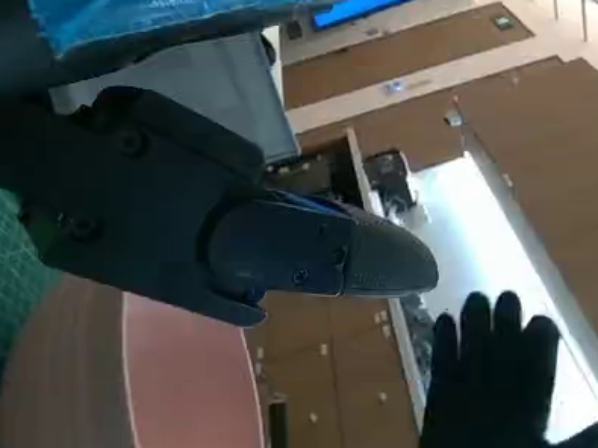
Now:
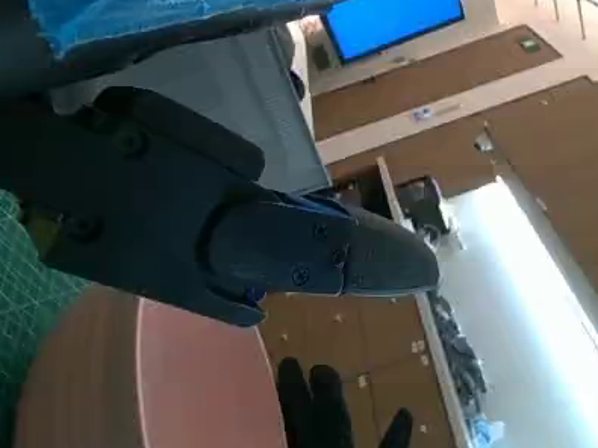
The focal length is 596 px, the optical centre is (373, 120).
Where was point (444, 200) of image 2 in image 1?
[411, 173]
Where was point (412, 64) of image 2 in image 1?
[385, 36]
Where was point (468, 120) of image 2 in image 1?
[438, 95]
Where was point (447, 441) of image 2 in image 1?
[406, 409]
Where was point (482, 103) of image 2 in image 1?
[453, 79]
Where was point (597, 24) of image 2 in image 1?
[570, 5]
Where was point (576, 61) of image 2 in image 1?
[547, 40]
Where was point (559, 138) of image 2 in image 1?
[528, 116]
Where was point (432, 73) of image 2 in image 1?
[404, 46]
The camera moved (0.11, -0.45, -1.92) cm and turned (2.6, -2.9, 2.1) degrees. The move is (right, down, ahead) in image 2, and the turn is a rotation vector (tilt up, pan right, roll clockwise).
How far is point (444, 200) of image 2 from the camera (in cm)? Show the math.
Same point in image 1: (411, 173)
Lens distortion: small
Without the rotation = (411, 173) rotated by (-2.6, 2.9, -2.1) degrees = (444, 199)
Disparity in y = 199 - 200 = -1 px, too small to triangulate
Depth by eye ~ 361.2 cm
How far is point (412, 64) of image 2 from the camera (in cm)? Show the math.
Same point in image 1: (385, 36)
Lens distortion: small
Without the rotation = (385, 36) rotated by (-2.6, 2.9, -2.1) degrees = (413, 62)
Disparity in y = 62 - 64 = -2 px, too small to triangulate
Depth by eye ~ 534.4 cm
